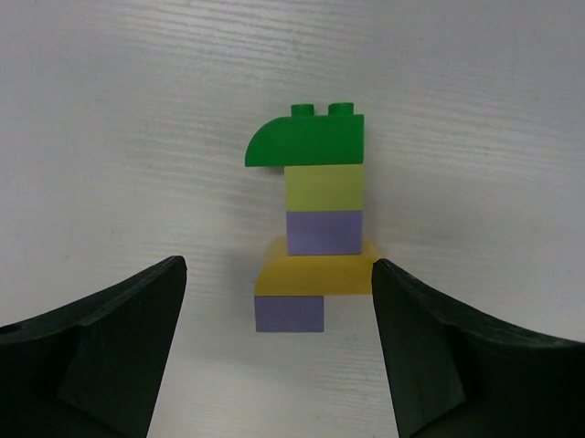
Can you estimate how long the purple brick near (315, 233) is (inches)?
approx. 1.2in
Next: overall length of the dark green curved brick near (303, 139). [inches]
approx. 1.7in
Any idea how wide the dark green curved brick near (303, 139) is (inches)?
approx. 0.9in
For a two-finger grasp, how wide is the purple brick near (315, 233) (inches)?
approx. 0.7in
